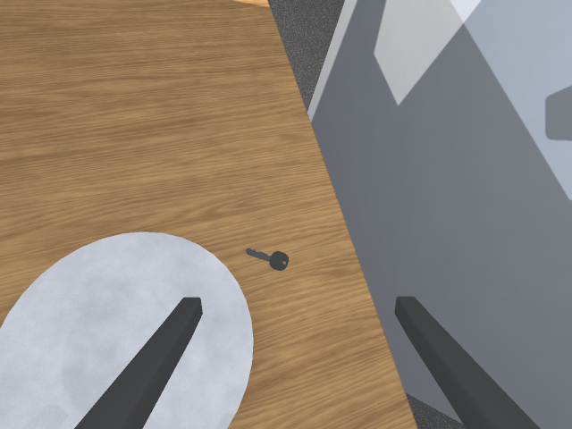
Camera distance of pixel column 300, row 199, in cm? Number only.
31.0
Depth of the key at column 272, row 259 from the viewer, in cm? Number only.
28.0
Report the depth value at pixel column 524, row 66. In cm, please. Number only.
34.7
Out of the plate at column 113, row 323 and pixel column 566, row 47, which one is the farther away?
pixel column 566, row 47
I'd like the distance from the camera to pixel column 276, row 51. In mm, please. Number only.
375
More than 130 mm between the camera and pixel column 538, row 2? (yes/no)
yes
